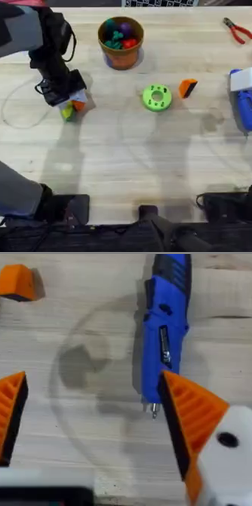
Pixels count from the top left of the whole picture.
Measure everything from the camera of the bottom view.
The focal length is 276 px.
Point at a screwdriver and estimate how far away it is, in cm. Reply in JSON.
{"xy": [164, 318], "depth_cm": 32.0}
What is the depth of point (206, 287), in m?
0.352
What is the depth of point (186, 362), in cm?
36.6
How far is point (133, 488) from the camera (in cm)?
39.7
